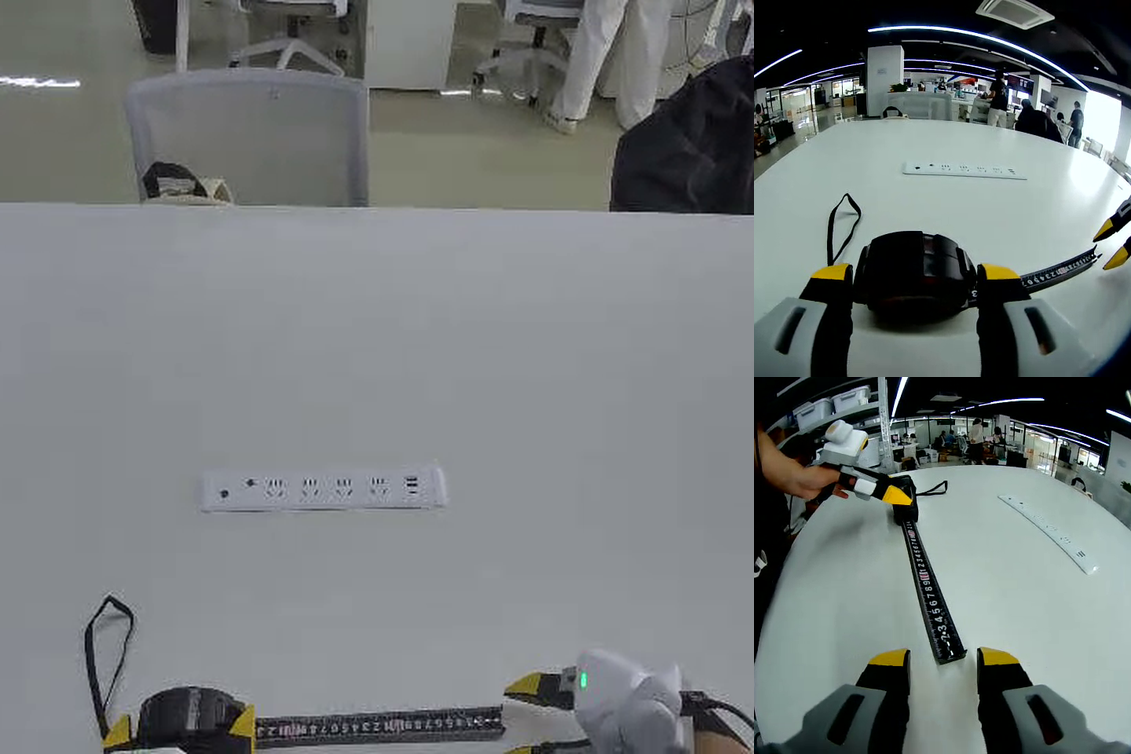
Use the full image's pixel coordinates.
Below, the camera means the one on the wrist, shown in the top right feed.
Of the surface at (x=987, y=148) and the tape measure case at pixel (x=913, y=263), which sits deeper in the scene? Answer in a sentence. I'd go with the surface at (x=987, y=148).
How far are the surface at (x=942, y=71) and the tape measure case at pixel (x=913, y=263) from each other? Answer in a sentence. It comes to 6.66 m.
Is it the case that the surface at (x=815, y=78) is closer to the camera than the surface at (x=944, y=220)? No
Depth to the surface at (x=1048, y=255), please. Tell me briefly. Maybe 0.20 m.
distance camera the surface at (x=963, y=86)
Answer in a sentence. The surface at (x=963, y=86) sits about 5.03 m away.
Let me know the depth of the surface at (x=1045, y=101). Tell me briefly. Estimated at 2.83 m.
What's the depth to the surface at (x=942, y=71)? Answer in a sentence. Its depth is about 5.05 m.
